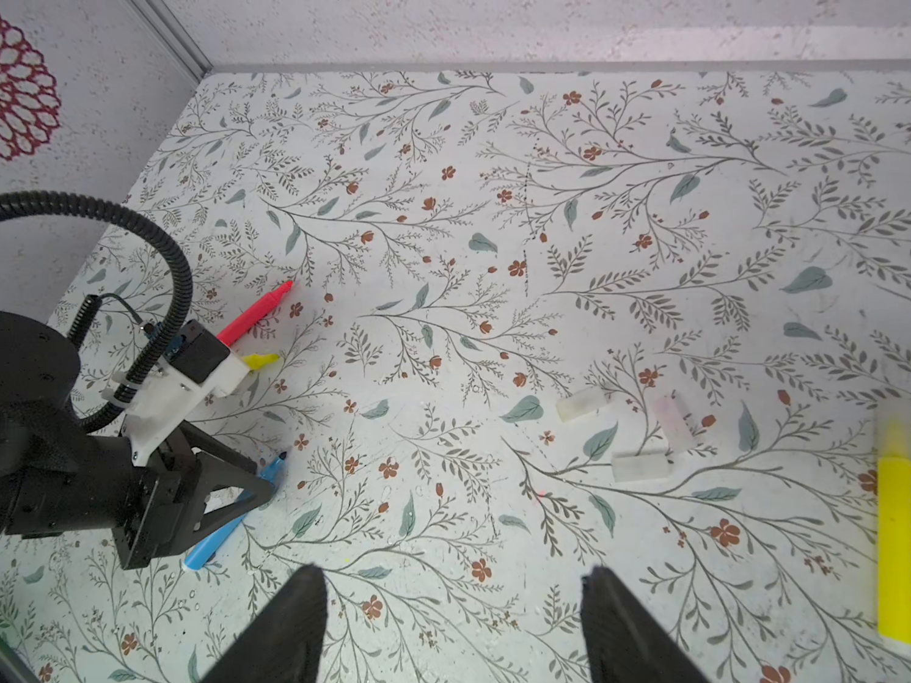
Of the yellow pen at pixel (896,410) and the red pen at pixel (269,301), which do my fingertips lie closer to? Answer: The yellow pen.
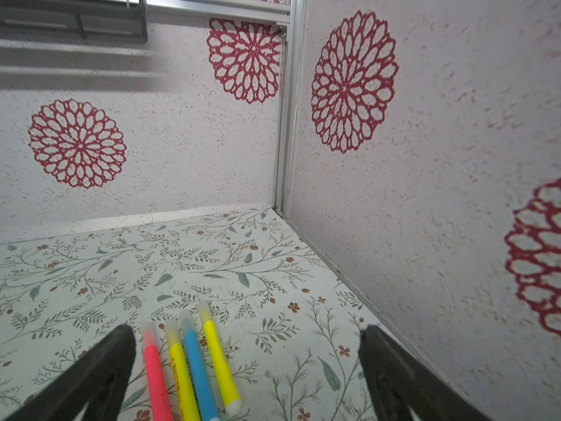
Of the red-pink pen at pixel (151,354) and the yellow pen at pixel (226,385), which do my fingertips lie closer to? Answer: The yellow pen.
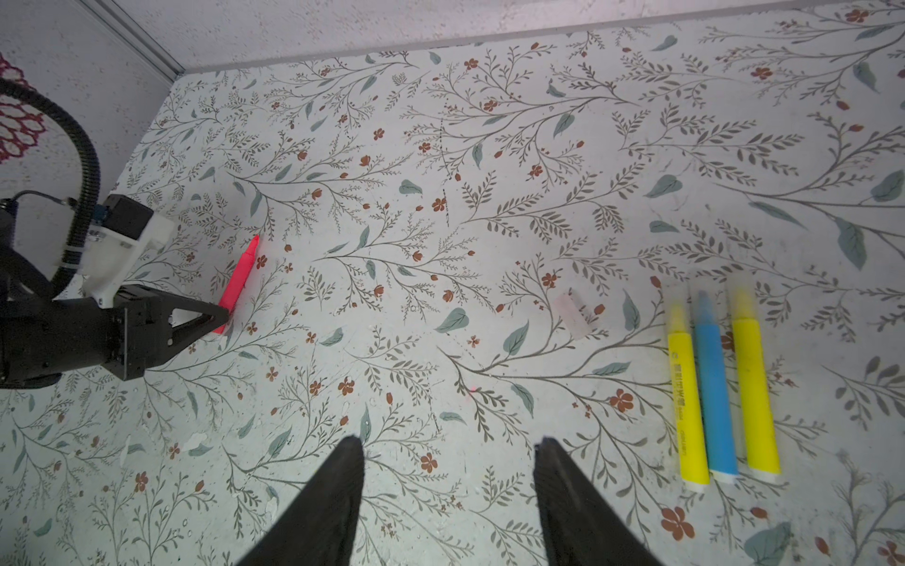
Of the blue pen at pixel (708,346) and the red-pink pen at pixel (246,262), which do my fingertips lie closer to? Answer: The blue pen.
